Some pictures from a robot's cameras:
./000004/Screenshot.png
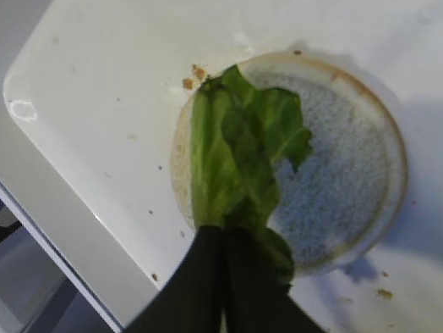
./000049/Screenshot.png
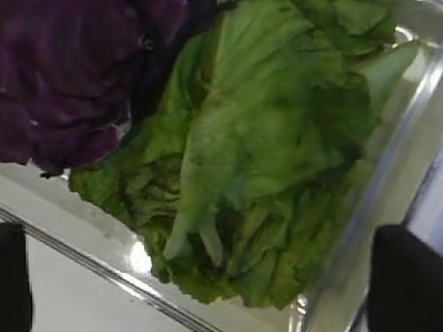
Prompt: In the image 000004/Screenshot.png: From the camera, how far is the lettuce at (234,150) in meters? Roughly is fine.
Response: That's 0.11 meters.

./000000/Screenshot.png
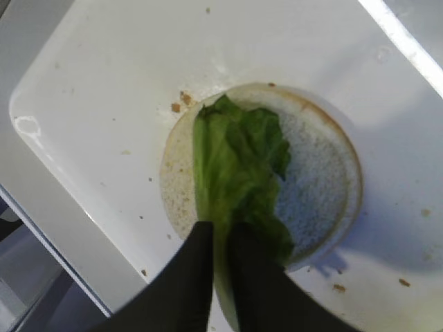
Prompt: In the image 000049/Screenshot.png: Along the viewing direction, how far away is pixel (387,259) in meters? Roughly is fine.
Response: Its depth is about 0.11 meters.

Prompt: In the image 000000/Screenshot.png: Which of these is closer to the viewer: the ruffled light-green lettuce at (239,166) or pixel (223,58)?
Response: The ruffled light-green lettuce at (239,166) is closer to the camera.

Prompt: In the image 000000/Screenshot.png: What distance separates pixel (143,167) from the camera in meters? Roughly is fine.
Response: Depth: 0.18 meters.

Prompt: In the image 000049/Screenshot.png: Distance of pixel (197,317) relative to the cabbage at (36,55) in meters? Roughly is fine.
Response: They're about 0.13 meters apart.

